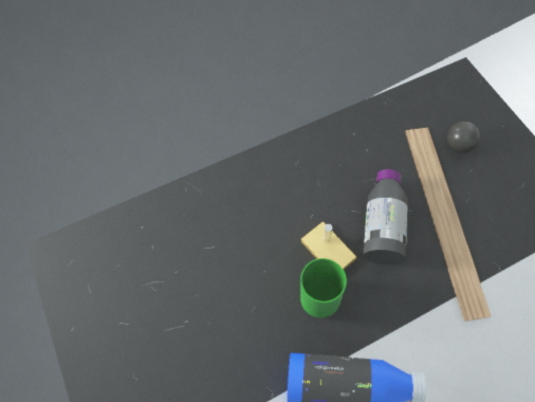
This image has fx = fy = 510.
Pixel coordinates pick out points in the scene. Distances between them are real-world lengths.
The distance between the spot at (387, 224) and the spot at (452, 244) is 10.1 cm.
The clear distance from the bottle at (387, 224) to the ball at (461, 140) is 9.2 cm.
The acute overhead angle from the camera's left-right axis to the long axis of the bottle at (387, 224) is 81 degrees.
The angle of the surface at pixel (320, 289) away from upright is 90 degrees.
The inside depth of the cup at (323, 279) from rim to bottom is 6.6 cm.
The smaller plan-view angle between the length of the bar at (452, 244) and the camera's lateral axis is 83 degrees.
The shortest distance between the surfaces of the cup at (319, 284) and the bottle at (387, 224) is 4.4 cm.
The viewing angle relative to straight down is 26 degrees.
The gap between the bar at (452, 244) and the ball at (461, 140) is 2.0 cm.
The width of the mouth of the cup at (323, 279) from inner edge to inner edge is 4.7 cm.
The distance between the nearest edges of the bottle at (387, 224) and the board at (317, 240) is 1.0 cm.
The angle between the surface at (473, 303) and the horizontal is 0 degrees.
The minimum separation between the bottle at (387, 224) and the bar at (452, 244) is 3.8 cm.
